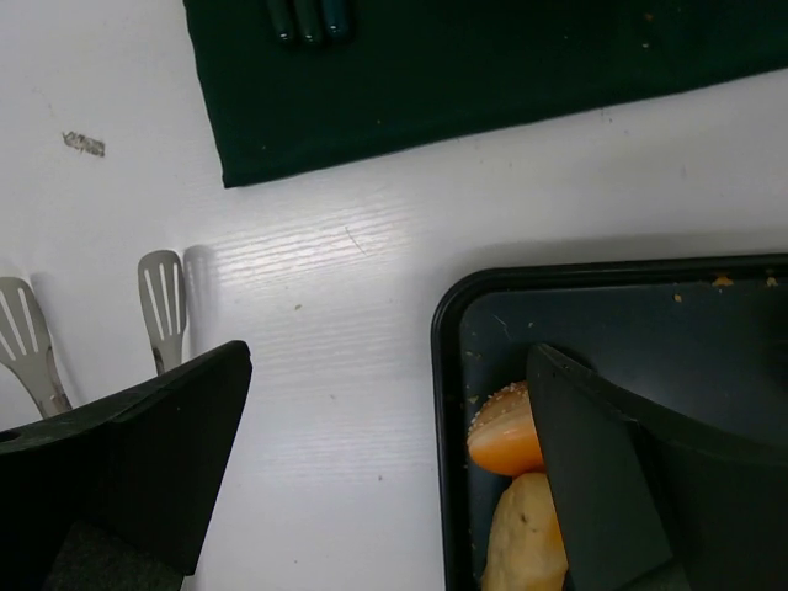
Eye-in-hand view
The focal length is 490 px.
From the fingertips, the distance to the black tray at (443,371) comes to 13.4 centimeters.
